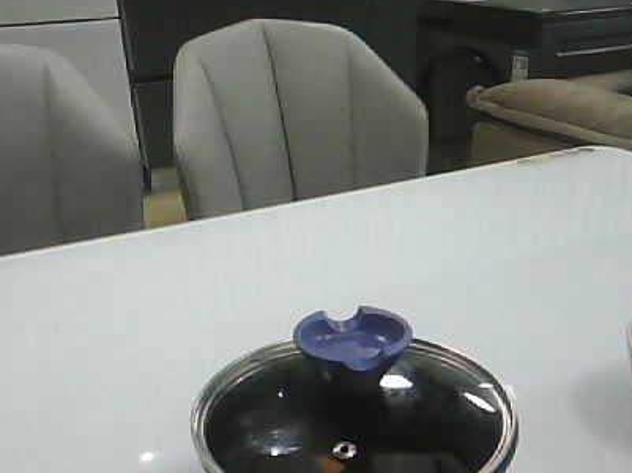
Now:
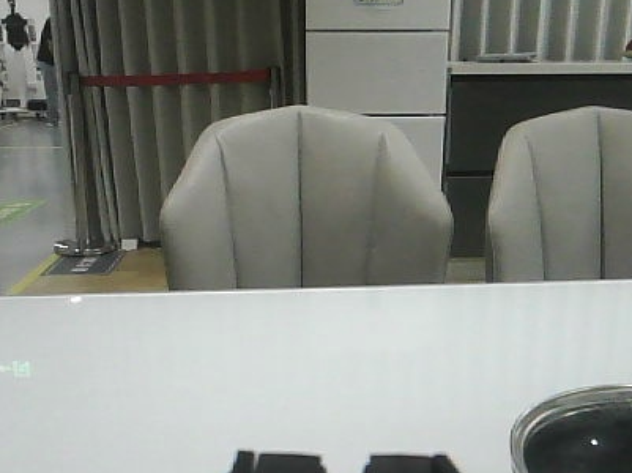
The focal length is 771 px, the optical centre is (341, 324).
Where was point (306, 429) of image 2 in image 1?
[11, 426]
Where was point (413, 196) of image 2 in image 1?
[93, 131]
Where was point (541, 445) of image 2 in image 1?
[220, 418]
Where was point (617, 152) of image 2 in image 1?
[286, 63]
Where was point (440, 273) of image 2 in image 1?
[138, 209]
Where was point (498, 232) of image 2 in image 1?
[187, 157]
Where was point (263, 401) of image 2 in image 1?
out of view
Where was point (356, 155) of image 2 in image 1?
[21, 92]
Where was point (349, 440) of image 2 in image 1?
[57, 428]
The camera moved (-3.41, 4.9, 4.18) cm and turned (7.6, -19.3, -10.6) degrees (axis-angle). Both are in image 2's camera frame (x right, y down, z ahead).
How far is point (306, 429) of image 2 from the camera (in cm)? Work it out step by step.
Same point in image 1: (11, 426)
Lens distortion: small
With the camera's turn undone = (11, 426) rotated by (-7.6, 19.3, 10.6) degrees = (263, 484)
Disparity in y = 484 − 429 = 55 px
Pixels from centre = 484 − 324 = 160 px
Depth = (focal length × move down − pixels from centre × move ahead) / disparity = (771 × 4.9 − 160 × 4.18) / 55 = (3777.9 − 668.8) / 55 = 3109.1 / 55 = 56.5 cm
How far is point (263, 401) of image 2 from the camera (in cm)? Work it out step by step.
Same point in image 1: out of view, so can't triangulate
Estimated depth ≈ 61.5 cm
